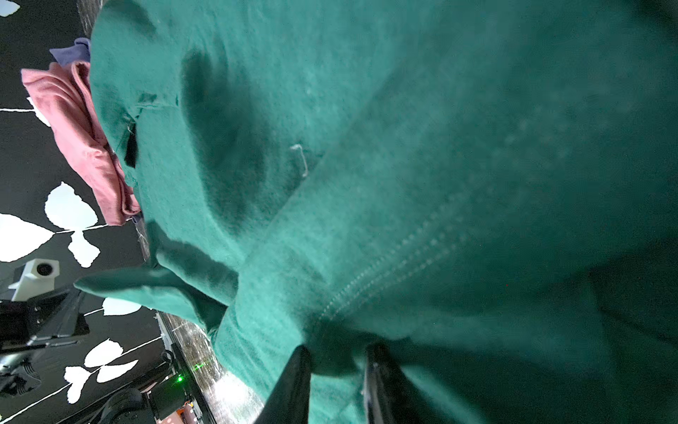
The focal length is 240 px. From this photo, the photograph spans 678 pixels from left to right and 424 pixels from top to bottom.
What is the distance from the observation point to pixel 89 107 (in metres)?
0.395

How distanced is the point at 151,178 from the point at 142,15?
0.599 ft

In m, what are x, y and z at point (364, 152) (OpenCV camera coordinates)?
(0.008, -0.016, 0.065)

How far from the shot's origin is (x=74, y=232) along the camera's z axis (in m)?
0.568

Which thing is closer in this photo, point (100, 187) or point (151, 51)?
point (151, 51)

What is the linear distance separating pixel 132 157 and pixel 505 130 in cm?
41.8

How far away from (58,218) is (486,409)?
82.8 cm

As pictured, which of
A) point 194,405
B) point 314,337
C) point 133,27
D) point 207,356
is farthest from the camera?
point 194,405

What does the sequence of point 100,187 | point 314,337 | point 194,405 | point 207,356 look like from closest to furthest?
point 314,337 → point 207,356 → point 100,187 → point 194,405

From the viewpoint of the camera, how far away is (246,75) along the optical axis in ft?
0.309

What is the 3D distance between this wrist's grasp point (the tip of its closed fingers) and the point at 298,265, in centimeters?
3.5

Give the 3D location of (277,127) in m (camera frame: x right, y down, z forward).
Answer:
(-0.022, -0.031, 0.089)

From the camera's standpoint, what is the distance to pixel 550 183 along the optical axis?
0.049 m

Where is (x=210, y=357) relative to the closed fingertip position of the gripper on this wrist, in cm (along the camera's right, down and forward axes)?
(-17.0, 12.8, 22.5)

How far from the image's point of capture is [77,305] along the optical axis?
14.15 inches

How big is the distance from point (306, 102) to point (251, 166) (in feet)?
0.125

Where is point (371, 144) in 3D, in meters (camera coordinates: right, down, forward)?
(0.010, -0.018, 0.064)

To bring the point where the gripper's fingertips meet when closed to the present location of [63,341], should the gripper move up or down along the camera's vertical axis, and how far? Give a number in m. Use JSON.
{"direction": "down", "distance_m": 0.129}

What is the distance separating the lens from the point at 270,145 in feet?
0.306

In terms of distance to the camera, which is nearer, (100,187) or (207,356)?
(207,356)

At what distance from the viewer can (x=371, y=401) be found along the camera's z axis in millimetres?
76

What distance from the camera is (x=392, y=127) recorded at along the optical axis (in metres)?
0.060

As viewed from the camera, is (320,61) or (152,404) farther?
(152,404)

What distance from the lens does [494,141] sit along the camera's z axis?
0.168ft

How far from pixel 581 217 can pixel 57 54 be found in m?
0.639

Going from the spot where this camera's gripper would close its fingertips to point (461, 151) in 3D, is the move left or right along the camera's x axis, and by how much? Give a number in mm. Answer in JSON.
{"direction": "right", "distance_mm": 28}

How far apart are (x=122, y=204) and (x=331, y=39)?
55.2 cm
